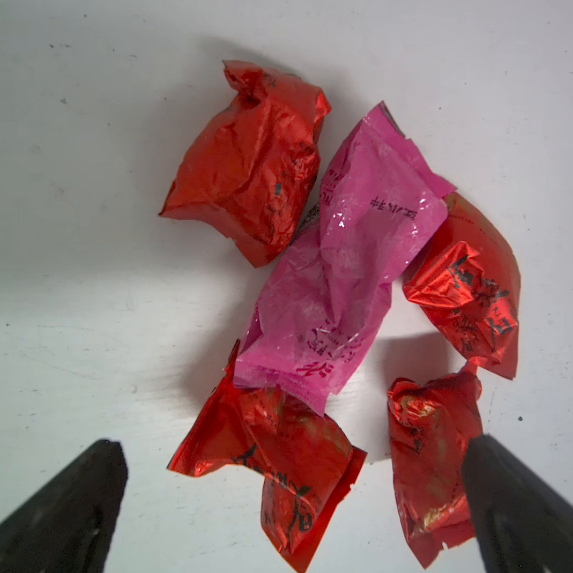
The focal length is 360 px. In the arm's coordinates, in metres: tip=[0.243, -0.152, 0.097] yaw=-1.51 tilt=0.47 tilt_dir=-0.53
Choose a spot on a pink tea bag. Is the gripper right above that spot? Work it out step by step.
Pink tea bag: at (326, 296)
Spot straight below the gripper: (262, 366)
Offset right in the picture ≈ 0.026 m
Offset up in the picture ≈ 0.027 m
Picture right, in the arm's axes = (cos(yaw), sin(yaw)) = (cos(-1.51), sin(-1.51)) = (0.061, -0.998)
Picture up, in the arm's axes = (-sin(yaw), cos(yaw)) = (0.998, 0.061)
Move = offset right * picture right + offset up * picture up = 0.026 * (0.061, -0.998) + 0.027 * (0.998, 0.061) = (0.029, -0.024) m
Goal = tip + move = (0.243, -0.152) + (0.029, -0.024) = (0.272, -0.176) m
Length of the move = sqrt(0.029^2 + (-0.024)^2) = 0.038 m
Lined up (within 0.02 m)? 0.038 >= 0.02, so no
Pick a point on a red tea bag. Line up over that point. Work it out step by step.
Red tea bag: at (258, 430)
Spot straight below the gripper: (262, 366)
Offset right in the picture ≈ -0.003 m
Offset up in the picture ≈ -0.023 m
Picture right, in the arm's axes = (cos(yaw), sin(yaw)) = (cos(-1.51), sin(-1.51)) = (0.061, -0.998)
Picture up, in the arm's axes = (-sin(yaw), cos(yaw)) = (0.998, 0.061)
Move = offset right * picture right + offset up * picture up = -0.003 * (0.061, -0.998) + (-0.023) * (0.998, 0.061) = (-0.023, 0.002) m
Goal = tip + move = (0.243, -0.152) + (-0.023, 0.002) = (0.220, -0.150) m
Length of the move = sqrt((-0.023)^2 + 0.002^2) = 0.023 m
Lined up before moving (within 0.02 m)? 0.023 >= 0.02, so no
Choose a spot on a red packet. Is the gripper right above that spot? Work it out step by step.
Red packet: at (247, 172)
Spot straight below the gripper: (262, 366)
Offset right in the picture ≈ -0.005 m
Offset up in the picture ≈ 0.074 m
Picture right, in the arm's axes = (cos(yaw), sin(yaw)) = (cos(-1.51), sin(-1.51)) = (0.061, -0.998)
Picture up, in the arm's axes = (-sin(yaw), cos(yaw)) = (0.998, 0.061)
Move = offset right * picture right + offset up * picture up = -0.005 * (0.061, -0.998) + 0.074 * (0.998, 0.061) = (0.074, 0.010) m
Goal = tip + move = (0.243, -0.152) + (0.074, 0.010) = (0.317, -0.142) m
Length of the move = sqrt(0.074^2 + 0.010^2) = 0.075 m
Lined up (within 0.02 m)? 0.075 >= 0.02, so no
